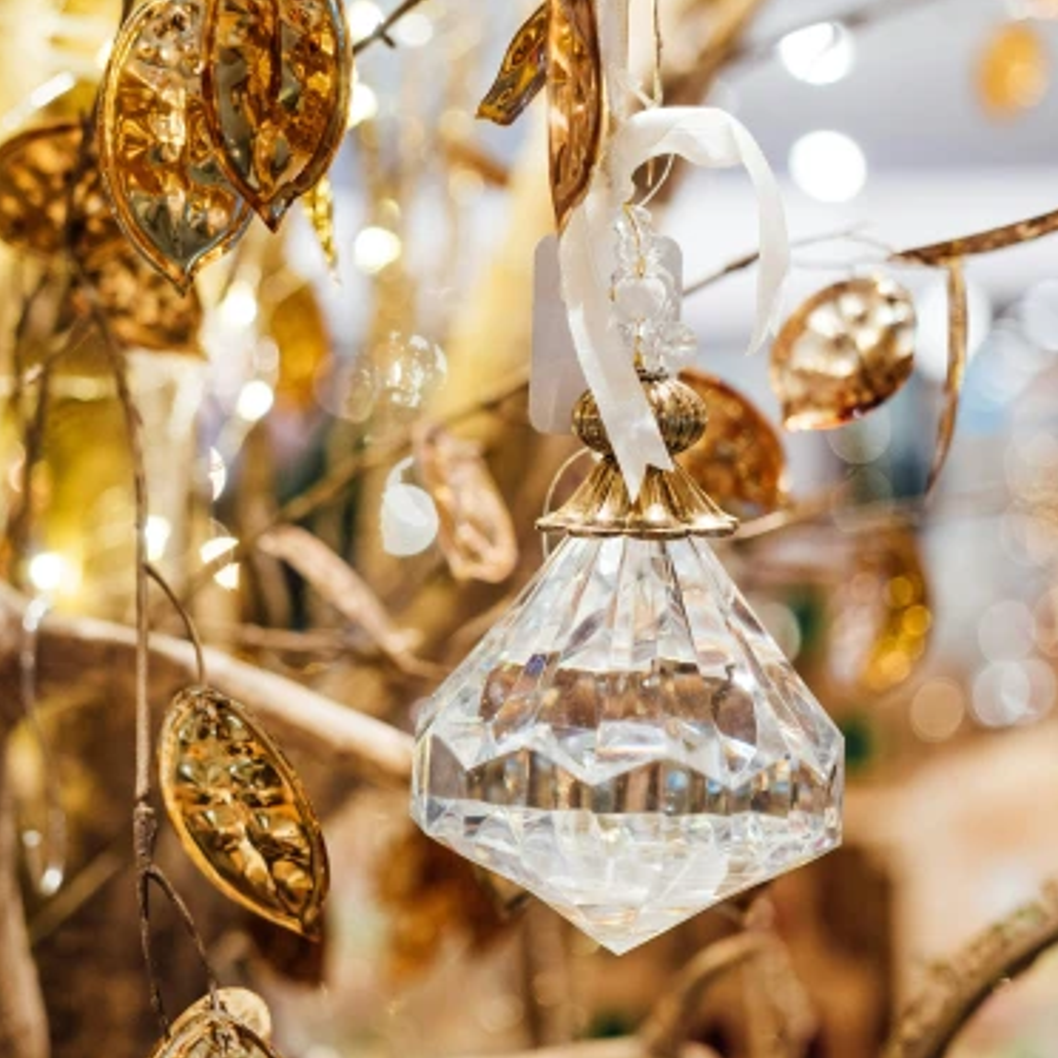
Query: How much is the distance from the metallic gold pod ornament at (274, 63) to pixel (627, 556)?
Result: I'd say 4.1 inches.
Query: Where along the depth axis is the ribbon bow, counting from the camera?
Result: About 22.6 inches from the camera.
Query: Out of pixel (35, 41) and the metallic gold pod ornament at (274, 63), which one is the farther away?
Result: It's pixel (35, 41).
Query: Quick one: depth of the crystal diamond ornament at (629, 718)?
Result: 22.1 inches from the camera.
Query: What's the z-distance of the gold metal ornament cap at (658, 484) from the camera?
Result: 22.9 inches.
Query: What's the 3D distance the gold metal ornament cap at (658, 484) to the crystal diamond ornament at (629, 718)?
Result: That's roughly 1.8 inches.
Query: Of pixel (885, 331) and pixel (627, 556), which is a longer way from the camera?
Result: Farther: pixel (885, 331)
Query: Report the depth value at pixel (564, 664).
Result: That's 22.4 inches.
